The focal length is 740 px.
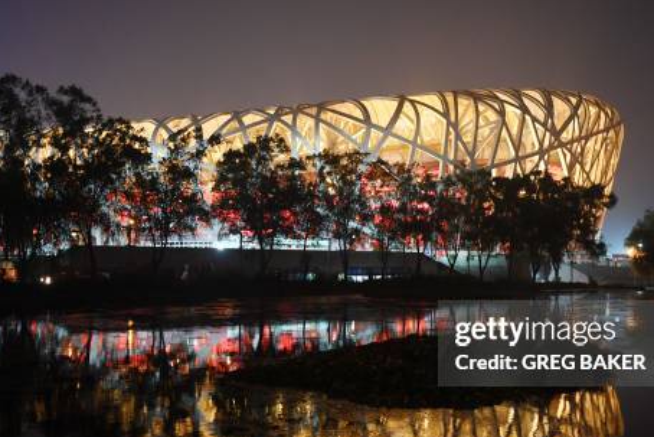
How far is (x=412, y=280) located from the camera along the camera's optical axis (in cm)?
4645

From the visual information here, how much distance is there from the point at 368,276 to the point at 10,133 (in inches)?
1205

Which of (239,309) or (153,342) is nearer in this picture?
(153,342)

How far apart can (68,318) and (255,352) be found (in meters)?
12.0

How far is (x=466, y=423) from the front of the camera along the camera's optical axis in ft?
27.2

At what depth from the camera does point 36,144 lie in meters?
36.9

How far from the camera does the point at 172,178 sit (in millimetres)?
44391

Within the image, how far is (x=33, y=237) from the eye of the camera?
117ft

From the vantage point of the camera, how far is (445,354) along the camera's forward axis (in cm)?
1229

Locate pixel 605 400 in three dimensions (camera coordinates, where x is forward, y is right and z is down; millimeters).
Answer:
(9789, 3767, 2452)

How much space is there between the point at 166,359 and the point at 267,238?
115ft

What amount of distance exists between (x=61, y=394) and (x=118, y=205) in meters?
35.1

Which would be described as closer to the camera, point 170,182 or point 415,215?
point 170,182

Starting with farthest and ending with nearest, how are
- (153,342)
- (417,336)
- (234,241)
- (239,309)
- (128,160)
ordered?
1. (234,241)
2. (128,160)
3. (239,309)
4. (153,342)
5. (417,336)

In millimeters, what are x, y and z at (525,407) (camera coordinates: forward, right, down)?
(9234, 2514, 2395)

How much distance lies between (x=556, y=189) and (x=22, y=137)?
1503 inches

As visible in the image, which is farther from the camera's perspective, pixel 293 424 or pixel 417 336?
pixel 417 336

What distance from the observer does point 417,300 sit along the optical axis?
37244mm

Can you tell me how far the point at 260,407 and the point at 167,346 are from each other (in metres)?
7.16

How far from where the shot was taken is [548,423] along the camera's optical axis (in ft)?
27.2

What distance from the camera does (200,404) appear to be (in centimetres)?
952

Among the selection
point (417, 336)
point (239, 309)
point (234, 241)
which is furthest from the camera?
point (234, 241)

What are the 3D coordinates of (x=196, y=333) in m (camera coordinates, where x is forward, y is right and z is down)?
(18.82, -3.29, 2.92)
